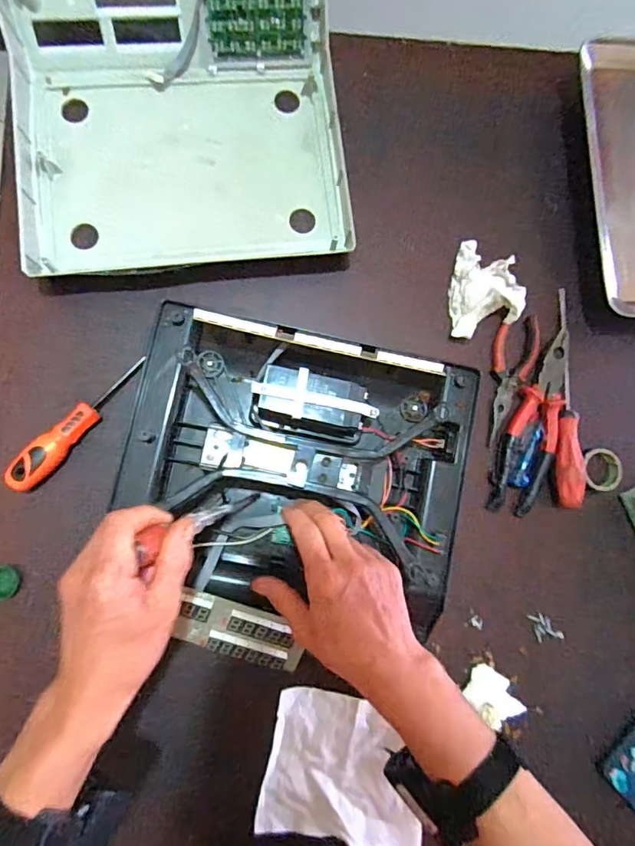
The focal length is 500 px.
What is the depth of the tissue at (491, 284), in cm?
56.1
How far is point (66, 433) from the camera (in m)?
0.493
